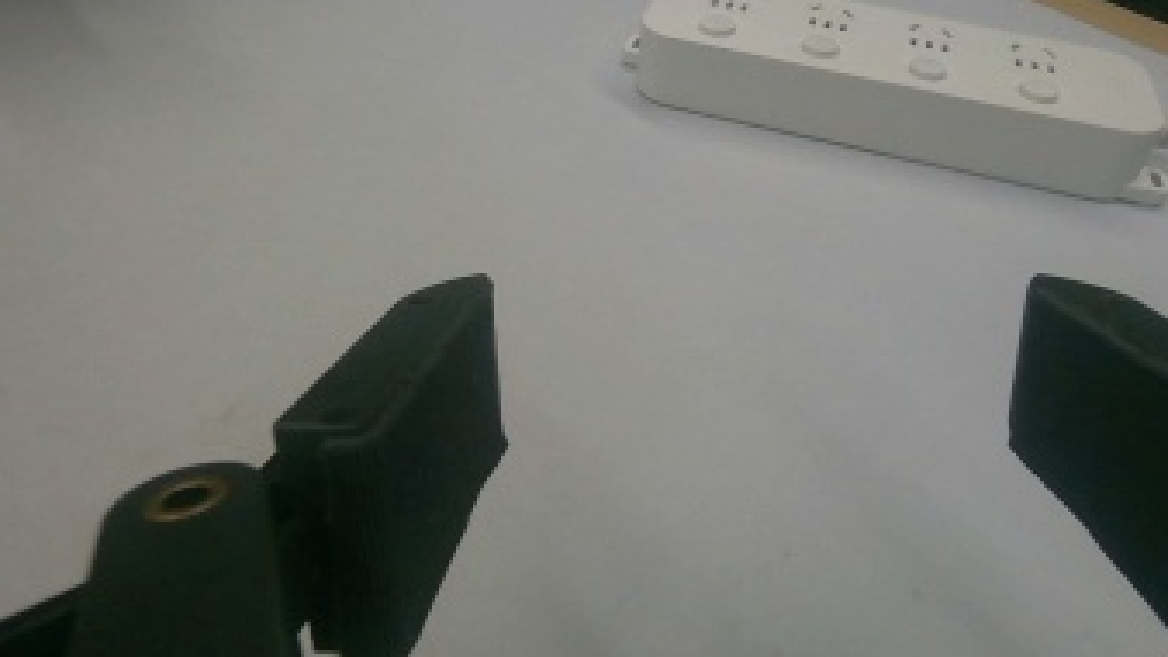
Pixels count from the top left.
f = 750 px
How long is the power strip, measured along its longest visible side (inches)? A rough figure will do. Leave out the unit.
8
distance camera the power strip
[inches] A rough figure will do. Leave out the unit.
11
